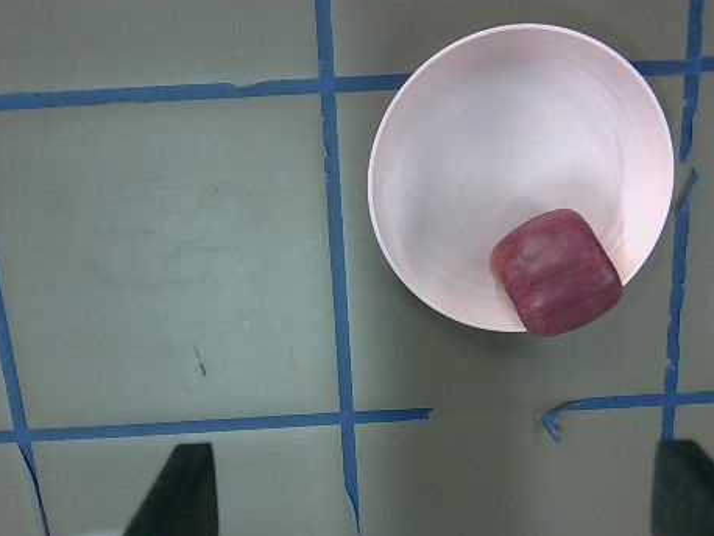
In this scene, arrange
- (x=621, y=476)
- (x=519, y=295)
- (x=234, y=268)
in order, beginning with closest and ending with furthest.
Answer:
1. (x=519, y=295)
2. (x=234, y=268)
3. (x=621, y=476)

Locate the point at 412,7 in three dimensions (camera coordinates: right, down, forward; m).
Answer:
(0.035, -0.165, 0.464)

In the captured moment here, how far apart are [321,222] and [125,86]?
0.15 metres

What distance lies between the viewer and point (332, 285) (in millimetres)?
509

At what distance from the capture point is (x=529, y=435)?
538mm

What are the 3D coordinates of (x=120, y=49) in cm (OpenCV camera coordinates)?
(-15.0, -13.9, 47.1)

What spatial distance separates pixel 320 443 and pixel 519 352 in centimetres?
16.1

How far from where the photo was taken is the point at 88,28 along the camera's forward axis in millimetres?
468

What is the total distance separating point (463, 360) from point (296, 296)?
128 millimetres

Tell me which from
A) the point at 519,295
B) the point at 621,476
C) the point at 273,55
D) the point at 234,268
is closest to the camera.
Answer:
the point at 519,295

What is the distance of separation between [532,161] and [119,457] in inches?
14.39

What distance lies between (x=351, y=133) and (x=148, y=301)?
0.18 m

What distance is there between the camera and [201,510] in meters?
0.13

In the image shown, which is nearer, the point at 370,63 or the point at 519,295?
the point at 519,295

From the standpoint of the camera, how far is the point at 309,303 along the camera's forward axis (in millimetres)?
513

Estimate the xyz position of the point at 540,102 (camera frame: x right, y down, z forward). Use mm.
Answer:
(119, -108, 473)

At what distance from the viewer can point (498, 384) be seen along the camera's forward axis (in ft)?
1.73

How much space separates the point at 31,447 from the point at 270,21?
0.35 meters

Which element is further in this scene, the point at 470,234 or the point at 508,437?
the point at 508,437

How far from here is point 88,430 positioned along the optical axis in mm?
538

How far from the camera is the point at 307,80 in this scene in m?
0.47

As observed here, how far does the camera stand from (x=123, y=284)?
50.9cm

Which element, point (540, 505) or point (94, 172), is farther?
point (540, 505)
